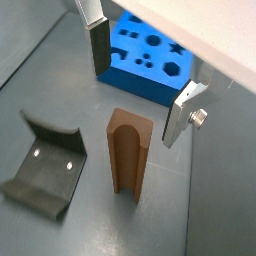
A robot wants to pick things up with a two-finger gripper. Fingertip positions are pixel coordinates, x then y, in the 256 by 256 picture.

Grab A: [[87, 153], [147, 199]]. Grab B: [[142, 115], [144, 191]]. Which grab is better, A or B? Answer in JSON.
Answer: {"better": "B", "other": "slips"}

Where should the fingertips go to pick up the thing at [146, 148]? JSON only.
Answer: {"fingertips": [[103, 126], [160, 163]]}

